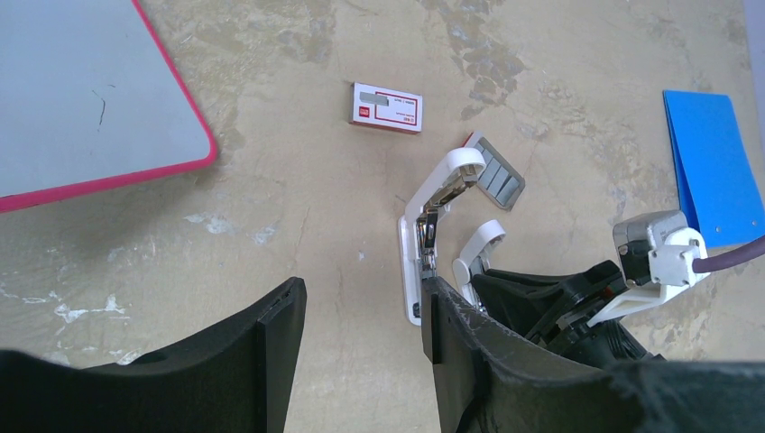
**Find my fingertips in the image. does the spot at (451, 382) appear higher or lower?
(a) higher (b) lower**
b

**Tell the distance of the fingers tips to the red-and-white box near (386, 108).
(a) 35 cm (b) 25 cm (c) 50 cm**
b

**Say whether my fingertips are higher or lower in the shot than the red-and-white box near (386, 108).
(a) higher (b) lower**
b

